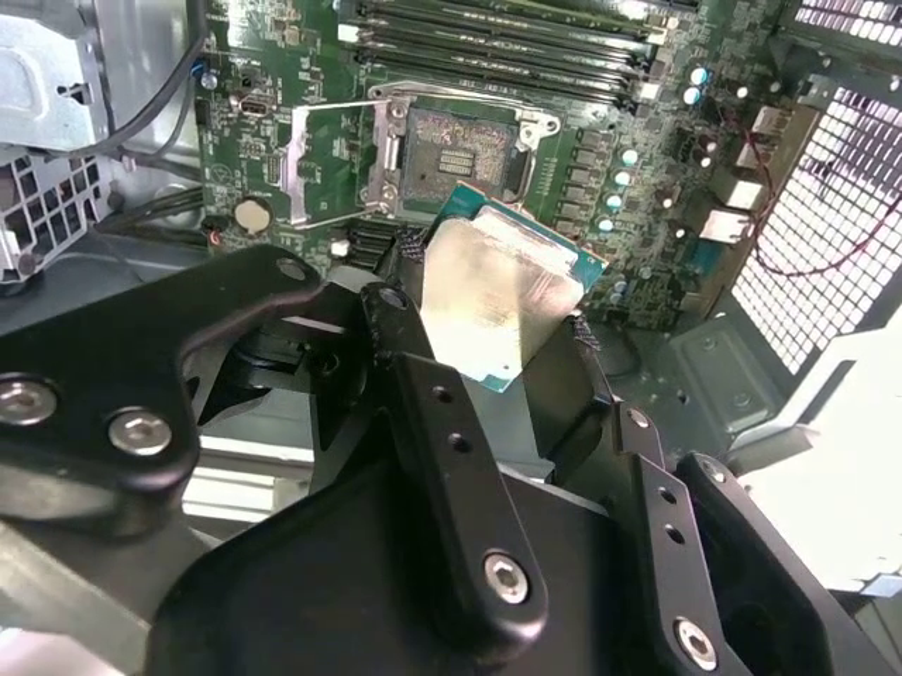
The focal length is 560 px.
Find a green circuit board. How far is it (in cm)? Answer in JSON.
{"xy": [612, 69], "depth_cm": 27.9}
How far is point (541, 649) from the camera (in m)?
0.06
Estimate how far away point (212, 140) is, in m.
0.31
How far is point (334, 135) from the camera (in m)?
0.30
